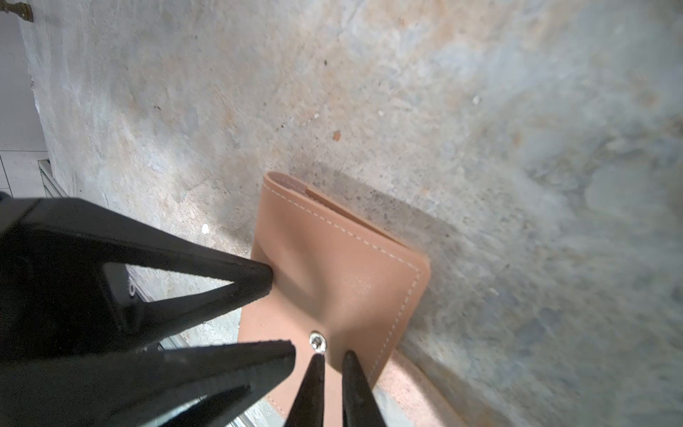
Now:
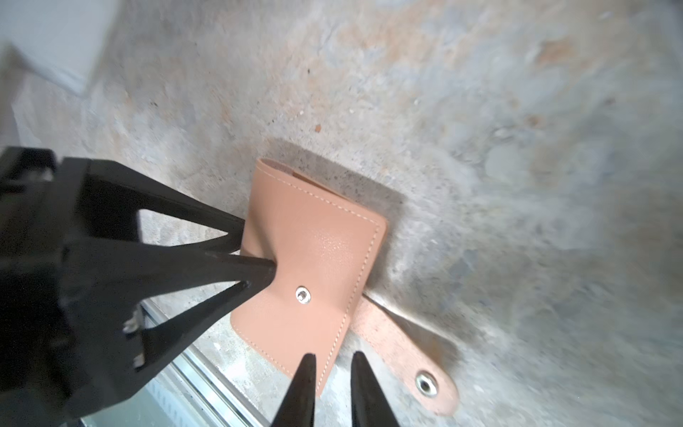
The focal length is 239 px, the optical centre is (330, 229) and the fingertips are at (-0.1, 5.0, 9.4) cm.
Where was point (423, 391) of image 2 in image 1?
out of view
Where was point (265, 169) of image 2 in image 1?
[274, 188]
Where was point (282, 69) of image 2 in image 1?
[293, 61]
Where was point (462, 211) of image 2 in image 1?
[541, 255]
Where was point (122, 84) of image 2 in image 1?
[127, 87]
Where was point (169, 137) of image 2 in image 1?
[173, 144]
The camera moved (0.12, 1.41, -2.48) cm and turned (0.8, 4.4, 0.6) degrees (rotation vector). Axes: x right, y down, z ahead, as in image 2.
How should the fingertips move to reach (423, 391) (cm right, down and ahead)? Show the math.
Match in image 1: out of view, so can't triangulate
Estimated depth ≈ 11.7 cm
Right of the camera ≈ 4.6 cm
Down from the camera ≈ 7.4 cm
From the fingertips = (right, down, depth) - fingertips = (4.6, 7.4, 11.7) - (-0.1, 5.0, 9.4) = (4.7, 2.4, 2.3) cm
Between the fingers? no
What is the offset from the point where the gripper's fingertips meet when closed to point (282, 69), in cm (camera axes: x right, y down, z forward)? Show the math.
Match in image 1: (293, 61)
Lens distortion: small
Without the rotation = (293, 61) rotated by (-0.8, -4.4, -0.6) degrees = (273, 64)
Parallax in x = 273 - 282 = -9 px, too small to triangulate
Estimated depth ≈ 12.3 cm
Right of the camera ≈ -2.4 cm
Down from the camera ≈ -7.7 cm
From the fingertips = (right, down, depth) - fingertips = (-2.4, -7.7, 12.3) - (-0.1, 5.0, 9.4) = (-2.3, -12.7, 2.9) cm
Between the fingers? no
